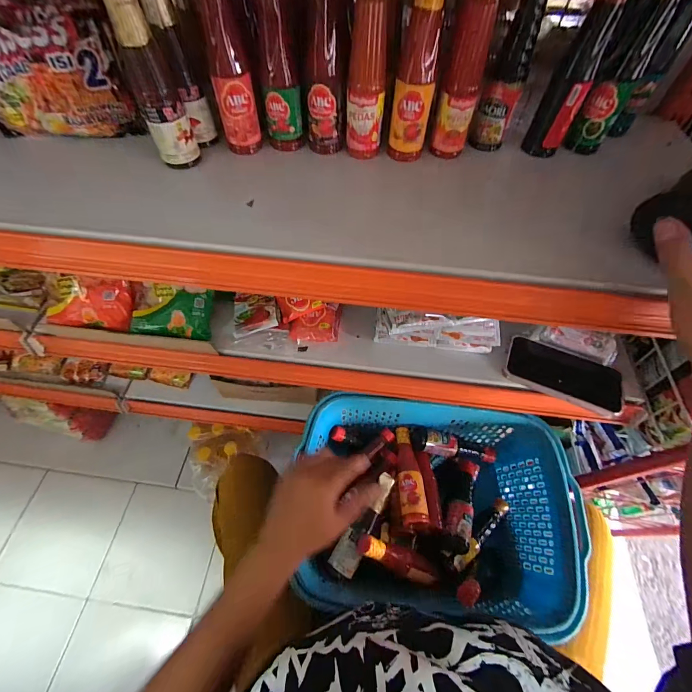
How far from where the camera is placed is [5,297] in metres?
0.523

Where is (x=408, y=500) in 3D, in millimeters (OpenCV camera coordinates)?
(96, 238, 519)

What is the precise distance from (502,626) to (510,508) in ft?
1.134

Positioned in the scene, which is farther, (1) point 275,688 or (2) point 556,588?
(2) point 556,588

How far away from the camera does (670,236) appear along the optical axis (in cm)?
23.1

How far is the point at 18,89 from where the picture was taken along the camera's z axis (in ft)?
1.199

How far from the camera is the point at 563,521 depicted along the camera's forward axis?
46.7 cm

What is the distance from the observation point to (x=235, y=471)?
617 mm

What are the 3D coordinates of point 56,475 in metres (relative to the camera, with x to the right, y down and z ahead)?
(-0.951, 0.425, 1.106)

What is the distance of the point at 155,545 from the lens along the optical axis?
3.359 feet

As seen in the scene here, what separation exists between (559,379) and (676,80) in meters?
0.416

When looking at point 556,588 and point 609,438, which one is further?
point 609,438

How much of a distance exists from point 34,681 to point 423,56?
1629mm

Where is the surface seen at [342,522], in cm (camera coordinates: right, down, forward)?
(-0.4, 18.6, 35.6)

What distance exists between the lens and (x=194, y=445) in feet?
2.891

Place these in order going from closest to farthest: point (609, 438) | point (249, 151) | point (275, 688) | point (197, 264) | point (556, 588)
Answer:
point (275, 688) < point (197, 264) < point (249, 151) < point (556, 588) < point (609, 438)

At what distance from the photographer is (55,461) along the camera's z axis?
1110mm

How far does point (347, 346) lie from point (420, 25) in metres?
0.344

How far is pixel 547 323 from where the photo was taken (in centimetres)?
31.8

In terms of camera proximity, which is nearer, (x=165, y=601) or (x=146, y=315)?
(x=146, y=315)

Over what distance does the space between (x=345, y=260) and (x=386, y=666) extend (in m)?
0.320

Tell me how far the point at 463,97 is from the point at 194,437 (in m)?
0.879

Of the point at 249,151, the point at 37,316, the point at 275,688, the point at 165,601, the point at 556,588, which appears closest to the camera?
the point at 275,688
